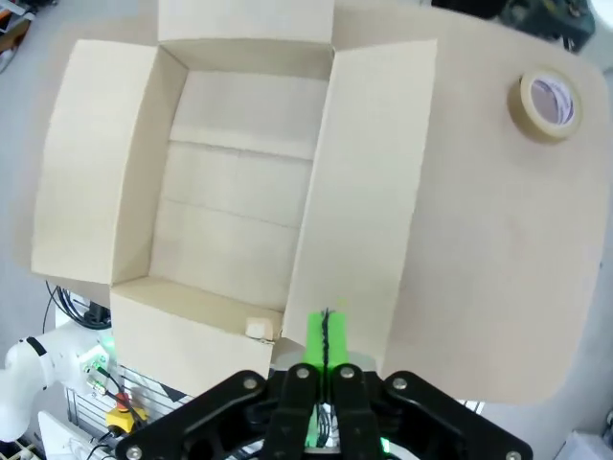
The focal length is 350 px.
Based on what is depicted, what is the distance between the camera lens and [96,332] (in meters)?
0.692

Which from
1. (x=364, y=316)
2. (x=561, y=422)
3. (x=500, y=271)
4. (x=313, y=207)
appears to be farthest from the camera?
(x=561, y=422)

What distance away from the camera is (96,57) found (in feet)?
1.194

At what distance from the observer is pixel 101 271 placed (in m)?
0.415

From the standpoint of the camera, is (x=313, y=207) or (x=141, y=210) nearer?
(x=313, y=207)

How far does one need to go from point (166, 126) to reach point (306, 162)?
0.226 meters

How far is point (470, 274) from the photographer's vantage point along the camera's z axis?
0.439 meters

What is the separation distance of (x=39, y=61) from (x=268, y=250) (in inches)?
95.66

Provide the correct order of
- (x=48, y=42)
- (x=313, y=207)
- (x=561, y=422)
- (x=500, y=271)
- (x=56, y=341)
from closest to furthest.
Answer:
1. (x=313, y=207)
2. (x=500, y=271)
3. (x=56, y=341)
4. (x=561, y=422)
5. (x=48, y=42)

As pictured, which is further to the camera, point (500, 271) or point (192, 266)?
point (192, 266)

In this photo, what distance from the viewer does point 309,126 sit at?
0.467 metres

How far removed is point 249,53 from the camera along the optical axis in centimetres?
41.1

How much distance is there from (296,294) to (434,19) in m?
0.455

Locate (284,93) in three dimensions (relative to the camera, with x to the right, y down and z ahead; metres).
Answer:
(-0.032, -0.212, 0.471)

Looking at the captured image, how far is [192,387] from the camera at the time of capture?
41.4cm

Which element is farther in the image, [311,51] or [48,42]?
[48,42]

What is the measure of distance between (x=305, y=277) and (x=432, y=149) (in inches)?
9.92

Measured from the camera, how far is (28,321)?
1.596 meters

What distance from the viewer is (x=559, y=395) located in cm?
121.1

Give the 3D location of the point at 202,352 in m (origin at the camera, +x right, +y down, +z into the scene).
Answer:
(-0.131, 0.143, 0.399)

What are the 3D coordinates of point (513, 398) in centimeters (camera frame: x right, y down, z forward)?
(32.8, 25.4, 43.1)

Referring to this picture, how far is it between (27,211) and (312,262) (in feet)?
2.187

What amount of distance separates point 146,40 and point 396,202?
54.7cm
